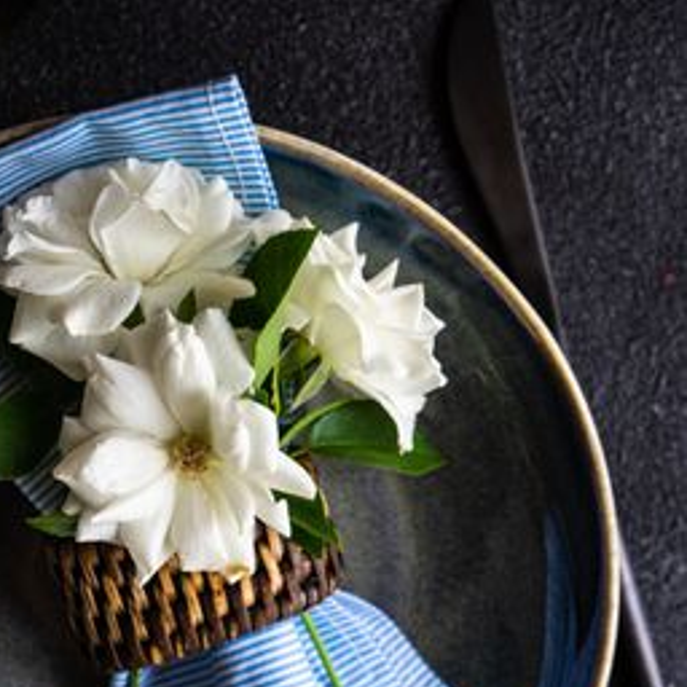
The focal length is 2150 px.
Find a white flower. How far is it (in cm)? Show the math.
Position in the image: (116, 253)
Endpoints: (9, 291), (267, 221)
Span in pixels = sqrt((267 - 9)^2 + (291 - 221)^2) = 267 px
Actual span: about 7.0 cm
Depth = focal length * actual span / span in pixels = 2150 * 7.0 / 267 = 56.4 cm
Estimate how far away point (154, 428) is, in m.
0.557
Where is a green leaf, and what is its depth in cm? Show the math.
Position in the image: (272, 293)
Endpoints: (256, 385), (291, 229)
Span in pixels = sqrt((291 - 256)^2 + (385 - 229)^2) = 160 px
Actual span: about 4.2 cm
Depth = focal length * actual span / span in pixels = 2150 * 4.2 / 160 = 56.4 cm
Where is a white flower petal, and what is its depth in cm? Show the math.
Position in the image: (111, 468)
Endpoints: (57, 479), (165, 454)
Span in pixels = sqrt((165 - 57)^2 + (479 - 454)^2) = 111 px
Actual span: about 2.8 cm
Depth = focal length * actual span / span in pixels = 2150 * 2.8 / 111 = 54.2 cm
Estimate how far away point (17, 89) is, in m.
0.672
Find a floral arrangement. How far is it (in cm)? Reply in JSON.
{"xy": [189, 363], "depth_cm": 54.3}
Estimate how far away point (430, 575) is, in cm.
67.0
